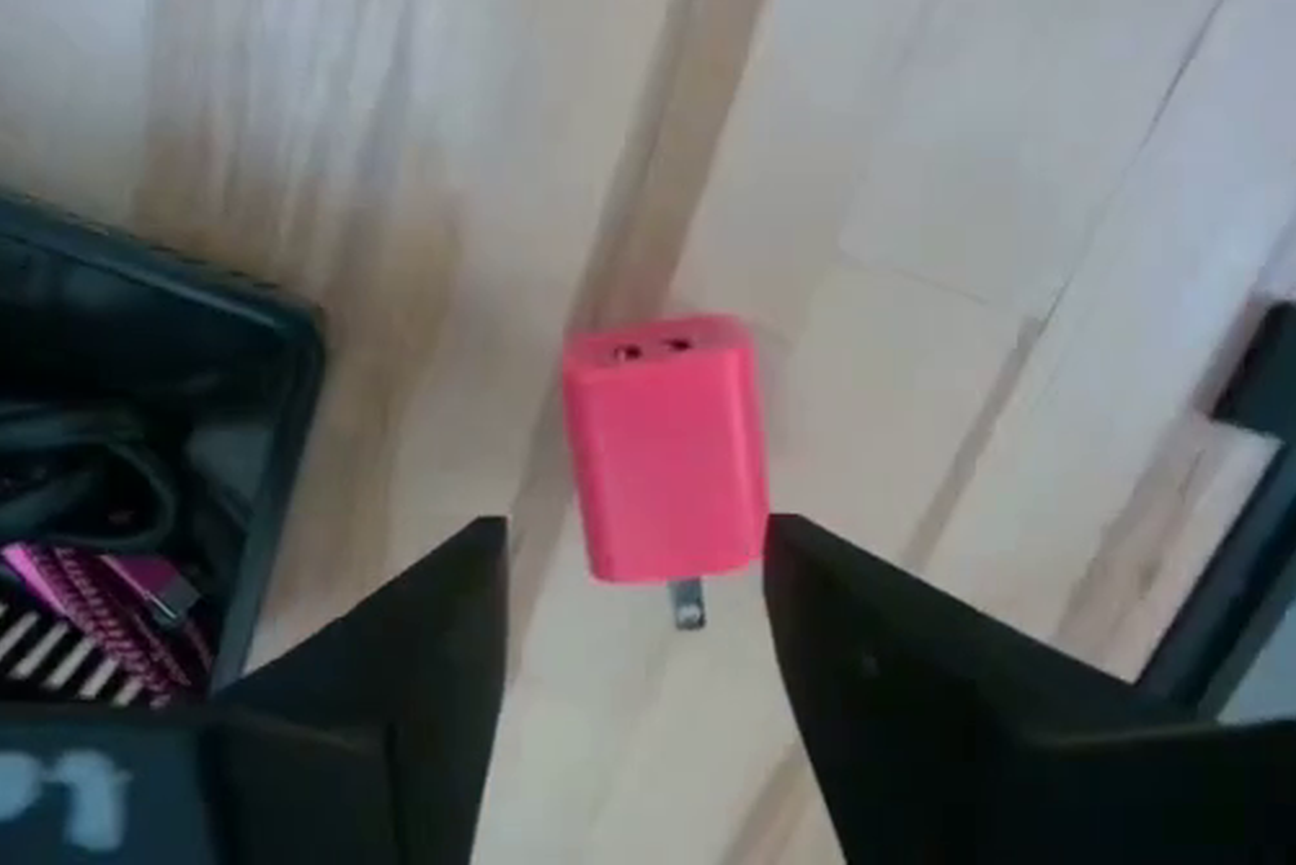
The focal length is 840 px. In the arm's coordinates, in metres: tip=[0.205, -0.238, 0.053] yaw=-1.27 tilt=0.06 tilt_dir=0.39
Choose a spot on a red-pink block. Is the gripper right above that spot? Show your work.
Red-pink block: at (659, 442)
Going straight down, the gripper lands at: (633, 477)
Gap right in the image ≈ 0.004 m
Gap up in the image ≈ 0.005 m
Image right, in the arm's axes = (cos(yaw), sin(yaw)) = (cos(-1.27), sin(-1.27)) = (0.296, -0.955)
Image up, in the arm's axes = (-sin(yaw), cos(yaw)) = (0.955, 0.296)
Move = gap right × image right + gap up × image up = 0.004 × (0.296, -0.955) + 0.005 × (0.955, 0.296) = (0.006, -0.002) m
New position = tip + move = (0.205, -0.238) + (0.006, -0.002) = (0.211, -0.240) m
Length of the move = √(0.006² + (-0.002)²) = 0.006 m
Lined up (within 0.02 m)? 0.006 < 0.02, so yes
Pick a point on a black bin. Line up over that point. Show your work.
Black bin: at (50, 453)
Going straight down, the gripper lands at: (633, 477)
Gap right in the image ≈ -0.096 m
Gap up in the image ≈ 0.004 m
Image right, in the arm's axes = (cos(yaw), sin(yaw)) = (cos(-1.27), sin(-1.27)) = (0.296, -0.955)
Image up, in the arm's axes = (-sin(yaw), cos(yaw)) = (0.955, 0.296)
Move = gap right × image right + gap up × image up = -0.096 × (0.296, -0.955) + 0.004 × (0.955, 0.296) = (-0.025, 0.093) m
New position = tip + move = (0.205, -0.238) + (-0.025, 0.093) = (0.180, -0.145) m
Length of the move = √((-0.025)² + 0.093²) = 0.096 m
Lined up already (within 0.02 m)? 0.096 ≥ 0.02, so no
